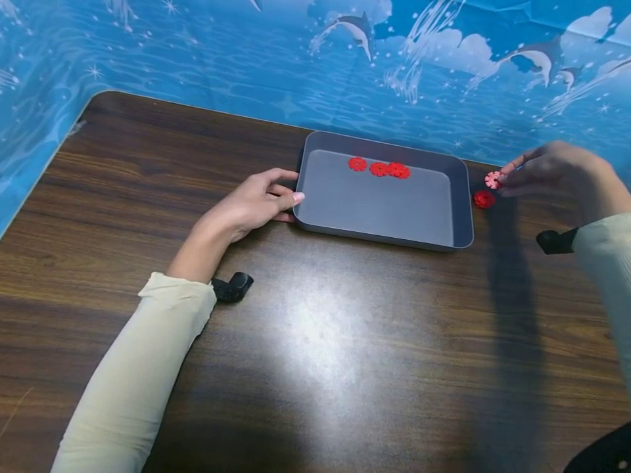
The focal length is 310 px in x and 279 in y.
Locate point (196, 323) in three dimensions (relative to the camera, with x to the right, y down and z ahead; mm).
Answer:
(-127, 104, 338)

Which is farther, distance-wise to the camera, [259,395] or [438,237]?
[438,237]

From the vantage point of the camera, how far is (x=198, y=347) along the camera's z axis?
37.5 cm

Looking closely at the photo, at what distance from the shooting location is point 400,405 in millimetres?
379

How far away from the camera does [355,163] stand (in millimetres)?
516

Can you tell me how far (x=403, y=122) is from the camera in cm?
49.7

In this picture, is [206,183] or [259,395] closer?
[259,395]

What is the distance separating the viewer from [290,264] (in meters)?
0.433

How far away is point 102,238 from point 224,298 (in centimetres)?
18.8

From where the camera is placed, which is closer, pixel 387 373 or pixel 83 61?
pixel 387 373

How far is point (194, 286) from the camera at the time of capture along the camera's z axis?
0.323m

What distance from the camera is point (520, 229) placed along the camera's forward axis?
0.509 m

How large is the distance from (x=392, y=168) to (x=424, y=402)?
38.6cm

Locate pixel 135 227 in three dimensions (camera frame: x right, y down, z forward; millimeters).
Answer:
(-244, -14, 432)

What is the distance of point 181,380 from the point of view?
1.186ft

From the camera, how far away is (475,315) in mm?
438

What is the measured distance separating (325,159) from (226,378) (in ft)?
1.233

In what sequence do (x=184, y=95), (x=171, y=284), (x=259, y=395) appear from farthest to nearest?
(x=184, y=95), (x=259, y=395), (x=171, y=284)

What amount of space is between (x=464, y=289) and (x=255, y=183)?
0.344 metres

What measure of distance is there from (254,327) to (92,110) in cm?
45.8

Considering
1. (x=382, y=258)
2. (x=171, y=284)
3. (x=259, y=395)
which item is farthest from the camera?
(x=382, y=258)

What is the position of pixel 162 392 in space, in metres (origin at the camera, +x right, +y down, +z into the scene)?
(-0.151, 0.172, 0.315)

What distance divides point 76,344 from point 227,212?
238 mm
